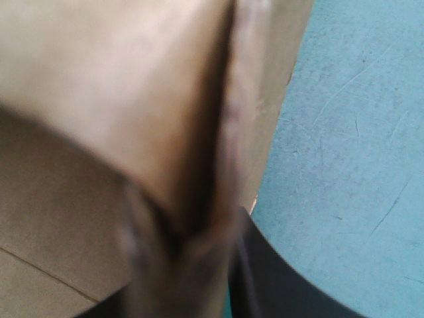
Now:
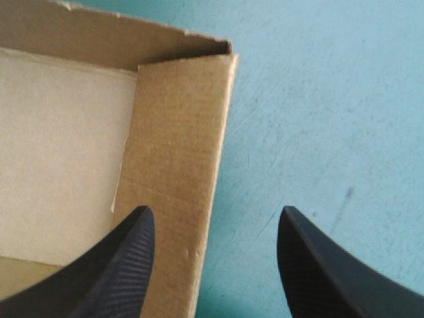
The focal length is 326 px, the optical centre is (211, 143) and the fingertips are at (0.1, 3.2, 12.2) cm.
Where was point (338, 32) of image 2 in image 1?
out of view
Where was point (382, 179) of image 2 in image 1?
out of view
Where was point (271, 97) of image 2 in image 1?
[383, 58]
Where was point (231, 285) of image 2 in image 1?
[338, 297]
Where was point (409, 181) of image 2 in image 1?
out of view
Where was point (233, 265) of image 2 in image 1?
[340, 267]
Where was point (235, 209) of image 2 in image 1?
[340, 188]
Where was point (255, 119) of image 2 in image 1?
[363, 81]
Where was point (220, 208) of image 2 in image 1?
[319, 184]
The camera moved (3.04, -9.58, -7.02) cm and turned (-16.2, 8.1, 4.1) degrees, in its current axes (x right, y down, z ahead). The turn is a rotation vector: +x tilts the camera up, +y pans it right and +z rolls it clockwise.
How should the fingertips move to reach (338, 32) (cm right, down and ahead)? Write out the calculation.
Same point in image 1: out of view, so can't triangulate
Depth ≈ 31.1 cm
Right of the camera ≈ 11.9 cm
Down from the camera ≈ -10.5 cm
Offset = (right, down, depth) - fingertips = (11.9, -10.5, 31.1) - (0.1, 3.2, 12.2) = (11.8, -13.7, 18.9) cm
Between the fingers? no
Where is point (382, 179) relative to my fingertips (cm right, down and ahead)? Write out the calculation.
Same point in image 1: out of view, so can't triangulate
Depth ≈ 30.2 cm
Right of the camera = (x - centre x) · depth / focal length = (382 - 211) · 30.2 / 326 = 15.8 cm
Down from the camera = (y - centre y) · depth / focal length = (179 - 143) · 30.2 / 326 = 3.3 cm
Offset = (right, down, depth) - fingertips = (15.8, 3.3, 30.2) - (0.1, 3.2, 12.2) = (15.7, 0.1, 18.0) cm
Between the fingers? no
